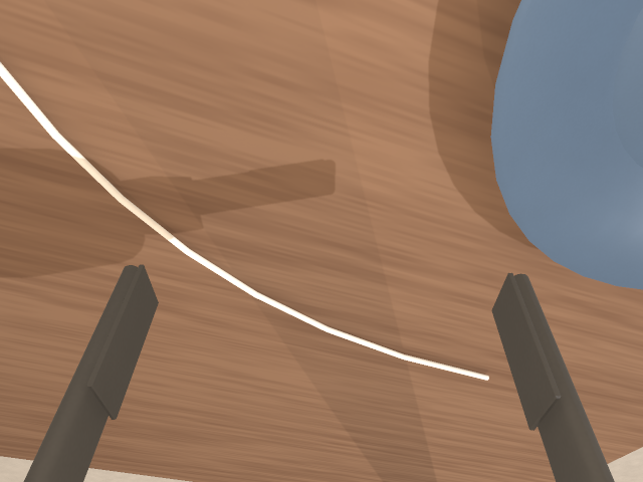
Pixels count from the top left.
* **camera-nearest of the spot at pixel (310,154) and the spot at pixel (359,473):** spot at pixel (310,154)
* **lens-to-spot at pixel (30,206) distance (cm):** 20
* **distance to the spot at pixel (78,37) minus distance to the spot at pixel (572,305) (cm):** -9
